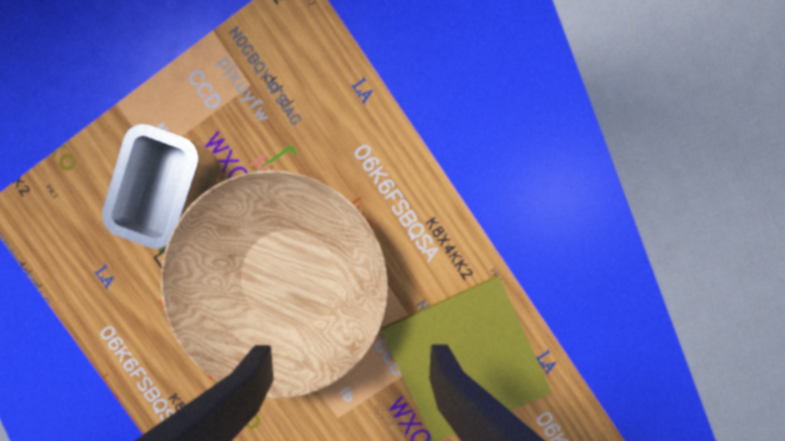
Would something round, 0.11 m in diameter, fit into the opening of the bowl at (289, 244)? Yes.
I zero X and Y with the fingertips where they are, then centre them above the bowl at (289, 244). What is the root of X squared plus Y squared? 0.07 m.
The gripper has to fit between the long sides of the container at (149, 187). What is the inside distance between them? 0.04 m.
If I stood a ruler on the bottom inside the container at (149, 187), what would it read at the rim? 0.02 m.
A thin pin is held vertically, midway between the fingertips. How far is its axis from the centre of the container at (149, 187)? 0.18 m.
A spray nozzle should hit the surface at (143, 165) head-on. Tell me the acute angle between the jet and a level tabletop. 0 deg.
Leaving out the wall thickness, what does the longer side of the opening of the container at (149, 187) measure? 0.07 m.
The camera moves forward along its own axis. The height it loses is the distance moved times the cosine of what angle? 2 deg.
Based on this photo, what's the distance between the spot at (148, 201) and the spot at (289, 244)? 0.12 m.
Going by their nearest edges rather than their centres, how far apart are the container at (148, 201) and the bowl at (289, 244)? 0.01 m.
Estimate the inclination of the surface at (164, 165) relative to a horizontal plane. 0 deg.
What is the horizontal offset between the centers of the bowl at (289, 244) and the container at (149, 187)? 0.12 m.
